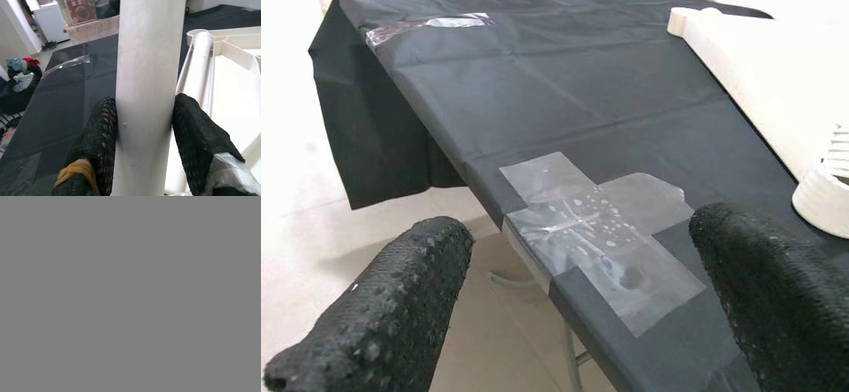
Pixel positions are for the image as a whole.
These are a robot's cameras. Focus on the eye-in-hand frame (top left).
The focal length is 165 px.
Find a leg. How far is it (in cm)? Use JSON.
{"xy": [149, 61], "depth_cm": 7.5}
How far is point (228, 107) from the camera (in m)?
0.258
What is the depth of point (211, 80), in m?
0.319
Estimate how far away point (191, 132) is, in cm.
6.7
